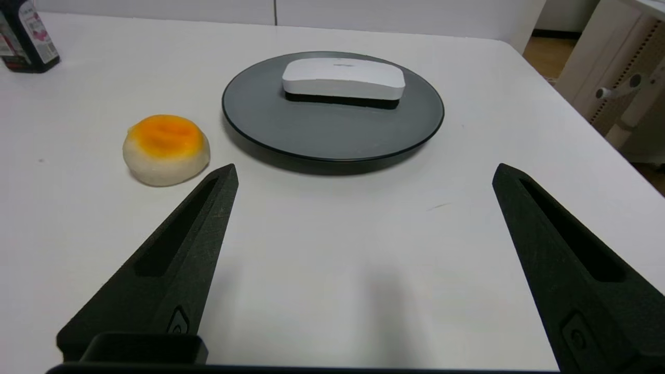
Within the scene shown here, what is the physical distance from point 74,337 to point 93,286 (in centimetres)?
16.8

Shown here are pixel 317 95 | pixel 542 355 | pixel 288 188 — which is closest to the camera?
pixel 542 355

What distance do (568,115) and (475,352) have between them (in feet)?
1.189

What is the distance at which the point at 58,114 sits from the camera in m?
0.344

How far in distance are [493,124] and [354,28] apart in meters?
0.326

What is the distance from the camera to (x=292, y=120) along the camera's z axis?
347mm

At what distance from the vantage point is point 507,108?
1.371ft

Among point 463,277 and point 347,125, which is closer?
point 463,277

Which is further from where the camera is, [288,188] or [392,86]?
[392,86]

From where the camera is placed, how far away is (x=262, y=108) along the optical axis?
35.7 cm

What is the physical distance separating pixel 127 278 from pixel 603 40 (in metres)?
1.563

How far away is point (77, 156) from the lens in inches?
11.61

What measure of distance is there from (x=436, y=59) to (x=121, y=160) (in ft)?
1.466

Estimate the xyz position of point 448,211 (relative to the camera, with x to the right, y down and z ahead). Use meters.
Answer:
(0.091, 0.016, 0.274)

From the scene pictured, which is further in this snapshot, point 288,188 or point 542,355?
point 288,188

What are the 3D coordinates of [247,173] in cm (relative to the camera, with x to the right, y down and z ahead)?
(-7.6, -1.5, 29.3)

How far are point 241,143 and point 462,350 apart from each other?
9.91 inches

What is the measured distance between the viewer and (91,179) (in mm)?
274

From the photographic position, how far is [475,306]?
0.682ft

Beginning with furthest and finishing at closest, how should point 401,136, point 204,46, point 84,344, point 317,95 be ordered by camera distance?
point 204,46
point 317,95
point 401,136
point 84,344

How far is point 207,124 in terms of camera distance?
1.142 ft

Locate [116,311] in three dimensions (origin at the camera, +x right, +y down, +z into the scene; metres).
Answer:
(-0.046, 0.025, 0.070)

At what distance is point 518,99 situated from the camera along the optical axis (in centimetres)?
43.9
